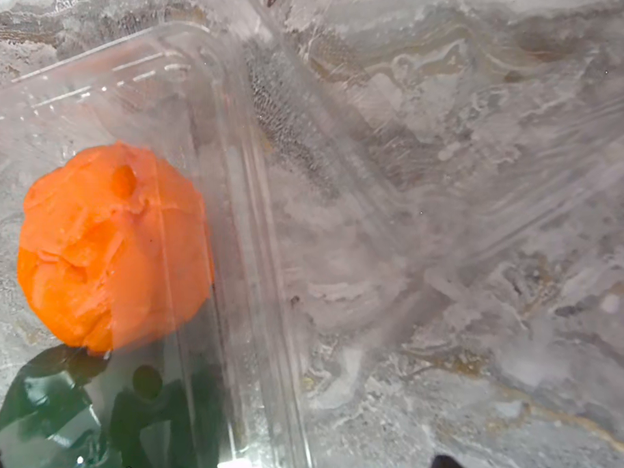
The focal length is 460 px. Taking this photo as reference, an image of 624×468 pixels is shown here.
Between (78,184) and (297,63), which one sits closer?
(78,184)

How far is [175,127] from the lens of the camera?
0.182 m

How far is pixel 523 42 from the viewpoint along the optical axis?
0.554ft

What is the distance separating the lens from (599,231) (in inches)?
6.52

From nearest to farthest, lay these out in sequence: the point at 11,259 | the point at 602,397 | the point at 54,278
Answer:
1. the point at 54,278
2. the point at 602,397
3. the point at 11,259

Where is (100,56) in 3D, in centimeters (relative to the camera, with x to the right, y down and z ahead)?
(-9.2, -7.3, 18.6)

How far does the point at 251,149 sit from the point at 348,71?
0.044 meters

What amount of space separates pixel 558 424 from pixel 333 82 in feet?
0.416

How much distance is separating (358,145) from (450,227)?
4.1cm

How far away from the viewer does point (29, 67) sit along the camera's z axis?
0.190 m

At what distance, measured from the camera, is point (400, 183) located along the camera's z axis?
0.172 meters

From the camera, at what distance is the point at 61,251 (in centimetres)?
12.5

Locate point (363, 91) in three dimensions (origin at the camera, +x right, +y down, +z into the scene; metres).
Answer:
(0.017, -0.048, 0.174)

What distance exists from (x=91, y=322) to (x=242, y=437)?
3.14 inches

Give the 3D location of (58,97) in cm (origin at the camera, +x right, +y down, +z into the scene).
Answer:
(-11.4, -5.8, 18.8)

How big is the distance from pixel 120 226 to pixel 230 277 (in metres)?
0.060

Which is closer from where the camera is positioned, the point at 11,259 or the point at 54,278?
the point at 54,278

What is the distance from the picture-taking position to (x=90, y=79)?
0.611ft

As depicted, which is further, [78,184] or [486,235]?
[486,235]

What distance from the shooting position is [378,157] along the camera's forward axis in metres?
0.173

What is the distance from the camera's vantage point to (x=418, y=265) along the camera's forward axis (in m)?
0.171

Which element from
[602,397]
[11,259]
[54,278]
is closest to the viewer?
[54,278]

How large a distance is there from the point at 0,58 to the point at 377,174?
18.0cm
